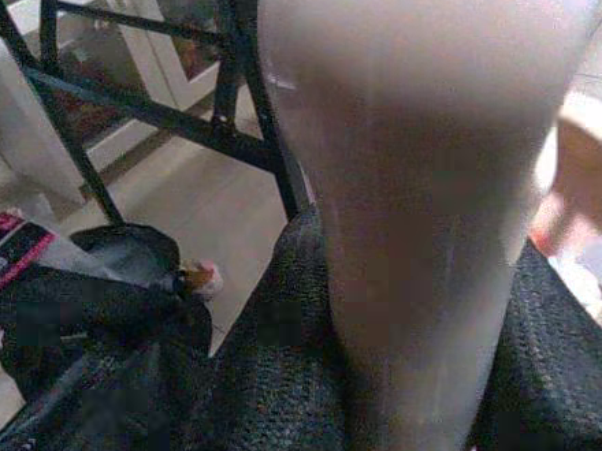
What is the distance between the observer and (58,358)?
0.837 metres

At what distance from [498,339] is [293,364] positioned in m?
0.024

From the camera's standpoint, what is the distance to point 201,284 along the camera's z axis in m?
1.075

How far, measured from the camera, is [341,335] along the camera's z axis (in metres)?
0.063

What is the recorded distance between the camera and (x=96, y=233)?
1.052 m

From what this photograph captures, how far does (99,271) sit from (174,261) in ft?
0.462

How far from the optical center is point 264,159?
602 millimetres

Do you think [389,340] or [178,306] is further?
[178,306]

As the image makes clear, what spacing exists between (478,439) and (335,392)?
0.075 ft

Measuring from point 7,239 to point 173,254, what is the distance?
0.853 feet

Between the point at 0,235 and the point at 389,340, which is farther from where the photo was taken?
the point at 0,235

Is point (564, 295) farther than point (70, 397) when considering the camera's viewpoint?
No

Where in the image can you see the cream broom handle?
[433,152]

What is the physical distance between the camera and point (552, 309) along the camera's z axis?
0.208 feet

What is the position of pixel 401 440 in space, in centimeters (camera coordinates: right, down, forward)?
(1.2, 2.6, 6.8)

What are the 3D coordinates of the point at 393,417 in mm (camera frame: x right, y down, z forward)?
(11, 23, 66)

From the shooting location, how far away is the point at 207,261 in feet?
3.816

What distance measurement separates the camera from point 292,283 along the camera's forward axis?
0.069 metres
